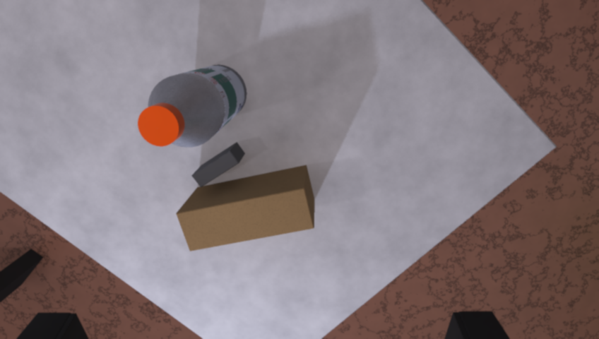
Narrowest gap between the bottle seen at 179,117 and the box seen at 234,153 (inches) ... 1.2 inches
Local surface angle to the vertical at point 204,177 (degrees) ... 90°
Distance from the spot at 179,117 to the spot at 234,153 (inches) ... 6.4 inches
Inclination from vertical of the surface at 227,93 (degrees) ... 0°
